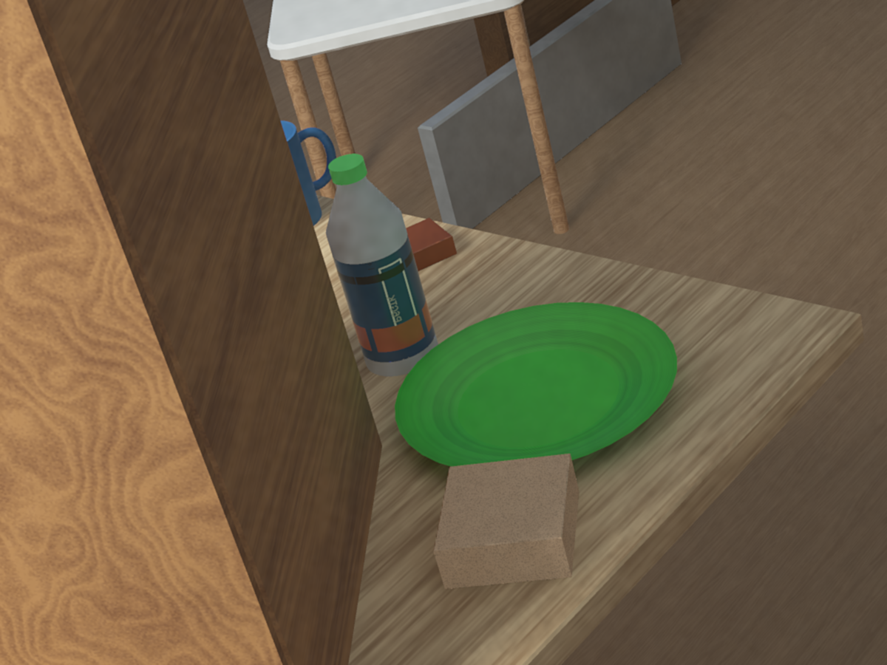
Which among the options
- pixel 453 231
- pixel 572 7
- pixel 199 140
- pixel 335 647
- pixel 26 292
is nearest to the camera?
pixel 26 292

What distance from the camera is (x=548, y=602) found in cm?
118.6

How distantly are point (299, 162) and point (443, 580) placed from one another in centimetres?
63.2

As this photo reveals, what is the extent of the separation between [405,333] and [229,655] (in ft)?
1.542

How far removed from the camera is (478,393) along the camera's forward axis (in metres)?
1.417

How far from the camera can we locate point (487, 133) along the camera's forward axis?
9.992 ft

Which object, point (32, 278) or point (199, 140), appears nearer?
point (32, 278)

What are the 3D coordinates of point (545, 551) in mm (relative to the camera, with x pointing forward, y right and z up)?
(1191, 72, -155)

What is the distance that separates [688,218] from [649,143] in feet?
1.029

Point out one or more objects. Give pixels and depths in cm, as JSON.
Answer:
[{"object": "box", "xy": [508, 522], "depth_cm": 121.0}, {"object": "bottle", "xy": [377, 272], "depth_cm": 142.1}]

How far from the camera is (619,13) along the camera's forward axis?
10.706 feet

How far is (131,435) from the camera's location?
3.126 ft

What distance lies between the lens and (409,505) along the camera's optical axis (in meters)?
1.318

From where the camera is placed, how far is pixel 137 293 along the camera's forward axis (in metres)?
0.900

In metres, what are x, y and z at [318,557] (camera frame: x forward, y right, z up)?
(1.150, -0.085, -0.153)

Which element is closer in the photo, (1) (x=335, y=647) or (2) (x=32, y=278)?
(2) (x=32, y=278)

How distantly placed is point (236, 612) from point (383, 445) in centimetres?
38.6

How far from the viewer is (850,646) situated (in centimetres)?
200.1
